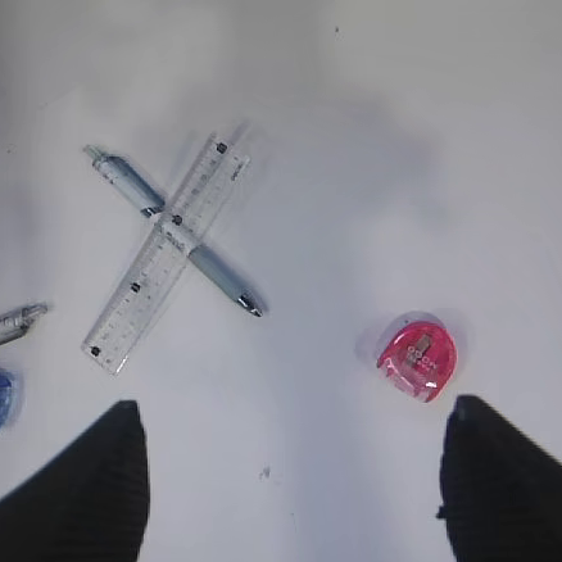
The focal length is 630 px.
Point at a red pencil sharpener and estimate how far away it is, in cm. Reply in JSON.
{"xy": [417, 359], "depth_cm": 34.3}
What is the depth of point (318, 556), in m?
0.37
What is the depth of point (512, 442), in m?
0.10
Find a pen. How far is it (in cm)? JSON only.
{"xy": [7, 327], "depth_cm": 39.6}
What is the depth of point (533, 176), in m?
0.34
